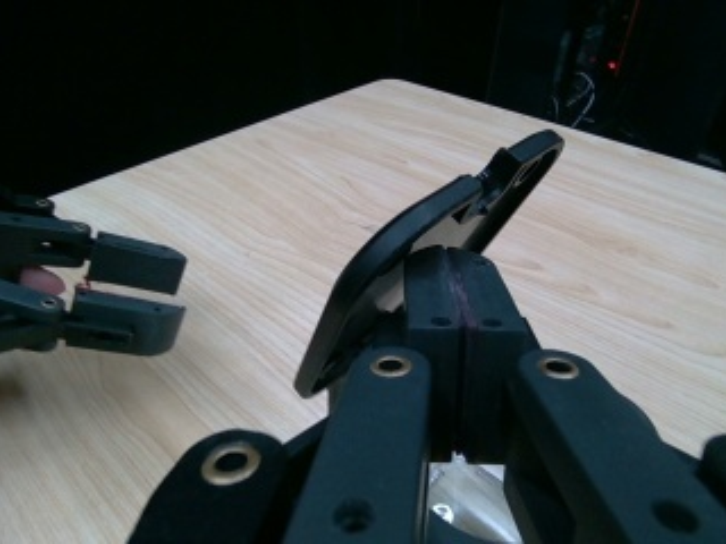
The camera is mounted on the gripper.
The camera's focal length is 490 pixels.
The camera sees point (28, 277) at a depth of 234 mm.
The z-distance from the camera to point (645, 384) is 242 mm.
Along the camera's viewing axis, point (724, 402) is 230 mm out.
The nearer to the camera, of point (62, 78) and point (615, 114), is point (62, 78).
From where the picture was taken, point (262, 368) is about 264 mm away.
